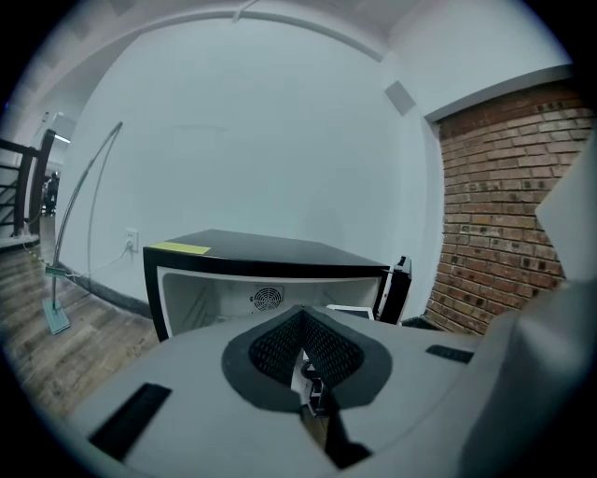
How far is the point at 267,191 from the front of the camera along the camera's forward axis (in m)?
0.51

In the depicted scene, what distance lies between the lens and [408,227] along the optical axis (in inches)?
27.18

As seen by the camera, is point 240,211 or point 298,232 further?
point 298,232

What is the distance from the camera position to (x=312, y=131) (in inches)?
21.14

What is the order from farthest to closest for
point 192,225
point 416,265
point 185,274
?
point 416,265 > point 192,225 > point 185,274

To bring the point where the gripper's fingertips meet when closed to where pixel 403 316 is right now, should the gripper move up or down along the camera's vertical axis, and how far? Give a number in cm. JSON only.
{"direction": "down", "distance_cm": 39.1}

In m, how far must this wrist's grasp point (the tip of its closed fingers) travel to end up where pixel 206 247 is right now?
0.17

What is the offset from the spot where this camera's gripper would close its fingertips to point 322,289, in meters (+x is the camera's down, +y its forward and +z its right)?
(0.122, 0.347, 0.068)

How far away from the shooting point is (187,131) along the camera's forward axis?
401 mm

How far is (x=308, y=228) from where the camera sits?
22.37 inches

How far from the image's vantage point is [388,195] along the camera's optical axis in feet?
2.22

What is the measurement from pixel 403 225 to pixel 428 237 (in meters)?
0.16

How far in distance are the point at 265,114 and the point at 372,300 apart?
75.7 cm

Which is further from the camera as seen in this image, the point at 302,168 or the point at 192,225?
the point at 302,168

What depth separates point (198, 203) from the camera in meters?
0.45

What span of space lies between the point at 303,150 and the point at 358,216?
0.38m

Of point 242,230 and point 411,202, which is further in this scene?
point 411,202

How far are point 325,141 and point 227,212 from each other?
20.35 inches

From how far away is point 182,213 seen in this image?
0.44m

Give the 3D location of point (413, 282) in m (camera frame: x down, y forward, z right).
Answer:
(0.240, 0.621, 0.615)

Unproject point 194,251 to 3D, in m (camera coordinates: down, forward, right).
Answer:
(0.017, 0.154, -0.133)

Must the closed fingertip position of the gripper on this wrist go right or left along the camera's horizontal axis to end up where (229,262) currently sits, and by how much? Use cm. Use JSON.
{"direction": "left", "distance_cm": 9.4}

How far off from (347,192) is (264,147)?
403 mm

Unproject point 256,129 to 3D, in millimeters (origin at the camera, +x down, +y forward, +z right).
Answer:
(-445, 478, -174)

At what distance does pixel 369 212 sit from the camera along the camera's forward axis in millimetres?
648

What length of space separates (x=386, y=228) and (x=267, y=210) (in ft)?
2.02

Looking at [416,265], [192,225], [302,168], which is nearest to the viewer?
[192,225]
